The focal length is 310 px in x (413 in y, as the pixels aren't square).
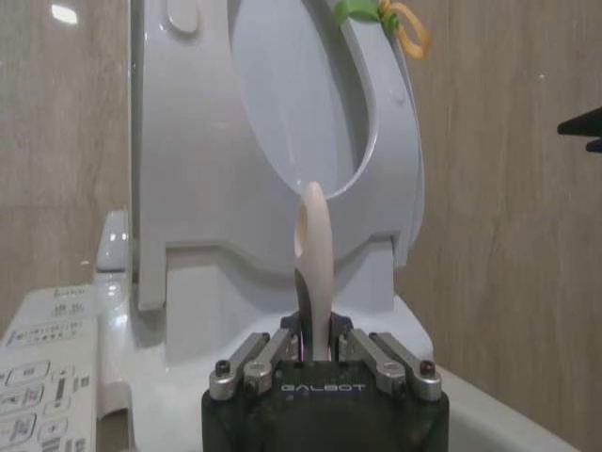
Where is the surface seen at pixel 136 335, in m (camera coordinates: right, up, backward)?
(-0.162, -0.077, -0.291)

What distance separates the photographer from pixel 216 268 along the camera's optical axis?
32.4cm

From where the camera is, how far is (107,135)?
0.543 m

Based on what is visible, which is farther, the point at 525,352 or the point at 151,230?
the point at 525,352

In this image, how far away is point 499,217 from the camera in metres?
0.677

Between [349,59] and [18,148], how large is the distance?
52.7 cm

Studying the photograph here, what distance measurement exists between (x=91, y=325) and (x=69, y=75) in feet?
1.357

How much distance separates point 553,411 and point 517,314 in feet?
0.494

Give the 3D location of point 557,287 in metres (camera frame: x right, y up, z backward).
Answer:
(0.502, -0.088, -0.606)

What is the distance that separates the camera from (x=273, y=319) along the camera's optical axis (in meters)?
0.378

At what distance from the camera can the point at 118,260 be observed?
0.393m

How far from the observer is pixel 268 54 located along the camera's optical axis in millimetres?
428

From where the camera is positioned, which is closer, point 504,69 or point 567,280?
point 567,280

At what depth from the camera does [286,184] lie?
0.344 m

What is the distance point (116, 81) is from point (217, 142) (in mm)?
386

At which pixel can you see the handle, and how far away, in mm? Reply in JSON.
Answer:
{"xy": [311, 273], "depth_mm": 176}

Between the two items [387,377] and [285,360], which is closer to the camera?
[387,377]

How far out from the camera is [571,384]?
0.592 m
